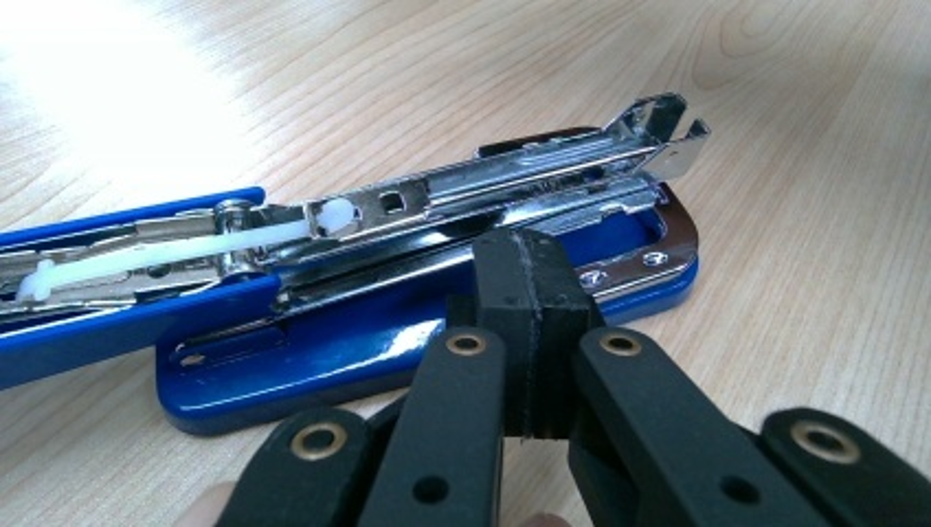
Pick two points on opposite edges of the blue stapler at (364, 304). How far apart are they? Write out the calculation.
True size: about 4.3 cm
Opposite edges: (341, 196), (382, 389)
Size in the image = sqrt((382 - 341)^2 + (389 - 196)^2) = 197 px
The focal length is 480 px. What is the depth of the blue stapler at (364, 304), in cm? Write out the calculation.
Distance = focal length * true size / size in the image = 480 * 4.3 / 197 = 10.5 cm
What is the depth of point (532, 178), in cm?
10.8
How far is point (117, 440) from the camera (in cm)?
10.1
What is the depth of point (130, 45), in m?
0.18
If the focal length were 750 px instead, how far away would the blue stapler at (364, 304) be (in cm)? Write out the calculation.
Distance = focal length * true size / size in the image = 750 * 4.3 / 197 = 16.4 cm
